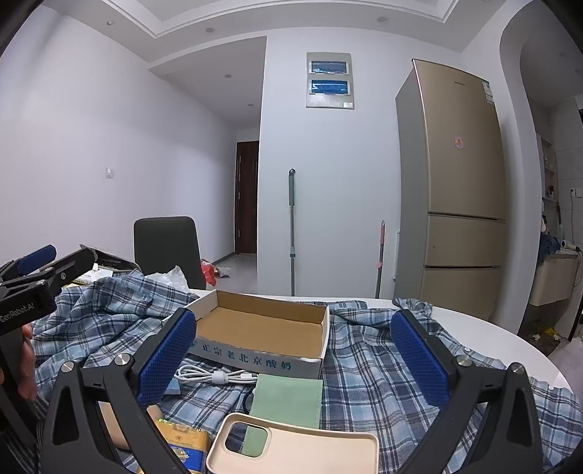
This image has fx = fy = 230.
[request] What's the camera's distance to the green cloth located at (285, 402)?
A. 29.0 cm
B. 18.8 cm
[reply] B.
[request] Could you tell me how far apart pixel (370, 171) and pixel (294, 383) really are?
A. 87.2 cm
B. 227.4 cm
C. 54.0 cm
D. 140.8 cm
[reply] D.
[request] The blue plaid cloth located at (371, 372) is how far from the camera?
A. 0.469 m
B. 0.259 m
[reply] B.
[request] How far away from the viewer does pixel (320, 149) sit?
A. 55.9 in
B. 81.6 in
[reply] A.
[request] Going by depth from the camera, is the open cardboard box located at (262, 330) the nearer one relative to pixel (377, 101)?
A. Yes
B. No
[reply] A.
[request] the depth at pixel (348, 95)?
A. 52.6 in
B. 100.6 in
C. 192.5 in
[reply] A.
